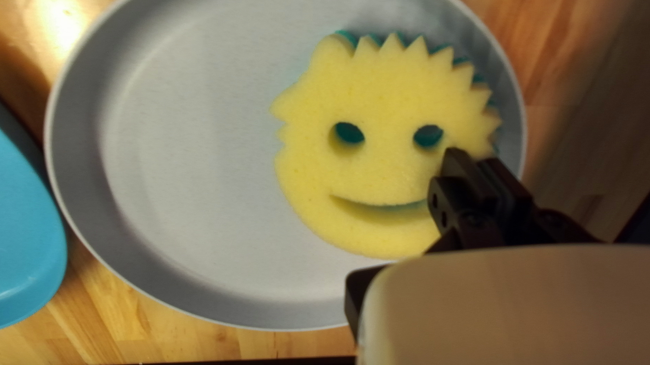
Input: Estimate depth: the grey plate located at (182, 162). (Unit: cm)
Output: Seen from the camera, the grey plate located at (182, 162) lies at a depth of 20.5 cm.
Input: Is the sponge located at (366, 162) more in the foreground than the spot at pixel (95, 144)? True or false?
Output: True.
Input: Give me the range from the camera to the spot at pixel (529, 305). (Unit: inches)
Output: The distance between the lens and the spot at pixel (529, 305) is 2.6 in.
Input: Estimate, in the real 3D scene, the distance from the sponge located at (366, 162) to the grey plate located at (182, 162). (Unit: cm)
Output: The sponge located at (366, 162) and the grey plate located at (182, 162) are 11.0 cm apart.
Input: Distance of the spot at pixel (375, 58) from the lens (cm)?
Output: The spot at pixel (375, 58) is at a depth of 13.9 cm.
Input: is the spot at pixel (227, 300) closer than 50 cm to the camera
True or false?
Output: True.
